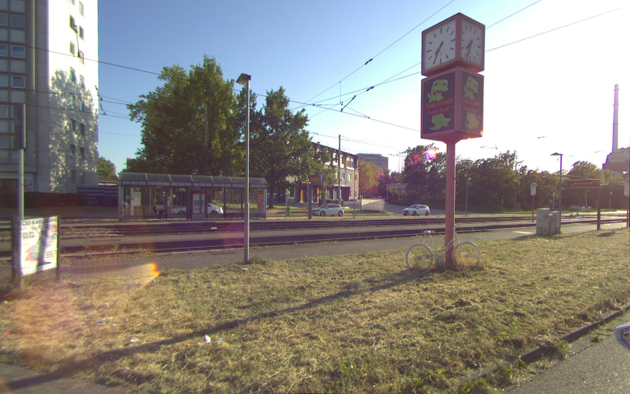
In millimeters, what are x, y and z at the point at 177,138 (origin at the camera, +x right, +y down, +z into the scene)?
(-15694, -6602, 36166)

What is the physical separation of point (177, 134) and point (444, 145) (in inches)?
1313

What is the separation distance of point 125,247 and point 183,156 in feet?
85.1

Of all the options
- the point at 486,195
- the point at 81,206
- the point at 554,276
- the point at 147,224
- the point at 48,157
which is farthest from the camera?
the point at 486,195

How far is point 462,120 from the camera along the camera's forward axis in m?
6.90

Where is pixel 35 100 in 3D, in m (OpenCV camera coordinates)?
(-29.09, -9.84, 33.36)

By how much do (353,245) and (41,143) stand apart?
38166mm

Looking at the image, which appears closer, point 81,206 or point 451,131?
point 451,131

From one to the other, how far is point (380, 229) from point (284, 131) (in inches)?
1074

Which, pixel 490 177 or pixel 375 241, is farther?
pixel 490 177

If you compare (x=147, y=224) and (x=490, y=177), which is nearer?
(x=147, y=224)

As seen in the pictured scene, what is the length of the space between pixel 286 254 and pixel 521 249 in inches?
297

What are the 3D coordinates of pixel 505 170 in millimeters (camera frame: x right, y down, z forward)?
(42093, -6265, 72292)

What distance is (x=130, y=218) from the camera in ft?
66.0

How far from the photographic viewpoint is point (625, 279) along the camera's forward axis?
19.6ft

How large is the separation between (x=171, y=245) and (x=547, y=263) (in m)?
11.1

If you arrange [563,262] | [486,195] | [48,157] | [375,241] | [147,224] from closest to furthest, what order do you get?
1. [563,262]
2. [375,241]
3. [147,224]
4. [48,157]
5. [486,195]

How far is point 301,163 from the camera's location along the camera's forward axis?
3860 centimetres

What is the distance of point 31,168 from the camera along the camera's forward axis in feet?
108

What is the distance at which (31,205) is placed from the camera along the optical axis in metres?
28.1

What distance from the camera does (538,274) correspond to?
6.31 meters

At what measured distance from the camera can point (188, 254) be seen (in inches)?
338

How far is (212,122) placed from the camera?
38.3m
